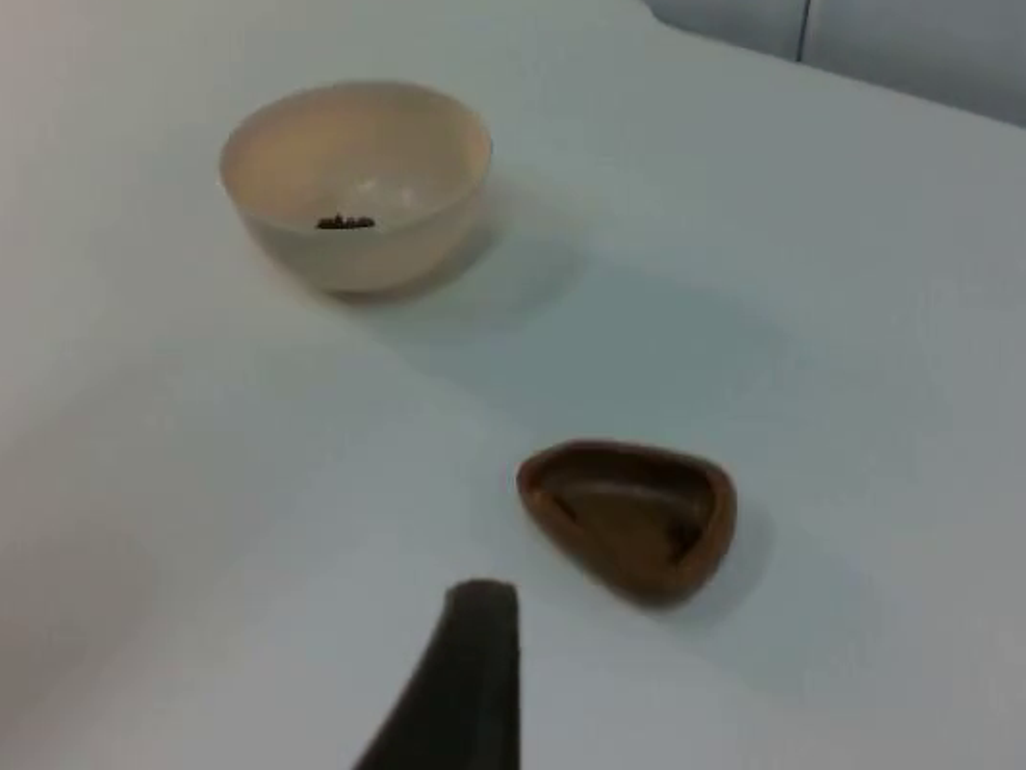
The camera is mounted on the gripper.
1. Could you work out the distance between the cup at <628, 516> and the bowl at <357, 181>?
About 27.9 cm
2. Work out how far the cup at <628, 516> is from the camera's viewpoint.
About 51.1 cm
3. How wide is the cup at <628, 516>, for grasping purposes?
About 9.1 cm
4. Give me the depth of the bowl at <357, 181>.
About 68.4 cm
